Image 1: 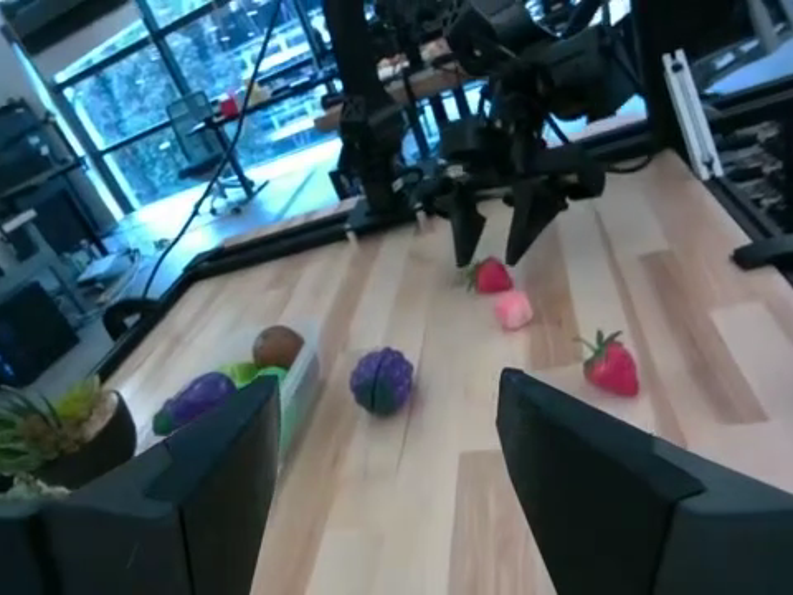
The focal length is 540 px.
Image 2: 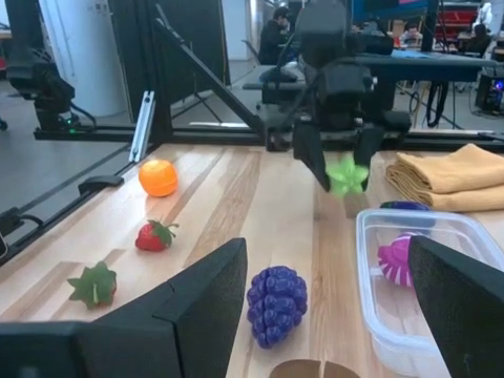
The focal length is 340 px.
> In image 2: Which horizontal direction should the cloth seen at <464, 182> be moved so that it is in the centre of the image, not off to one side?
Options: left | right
left
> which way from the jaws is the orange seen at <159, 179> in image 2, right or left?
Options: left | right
left
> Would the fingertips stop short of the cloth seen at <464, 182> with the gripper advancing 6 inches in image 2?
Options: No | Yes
Yes
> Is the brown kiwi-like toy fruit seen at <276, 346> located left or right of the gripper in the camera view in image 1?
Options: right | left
left
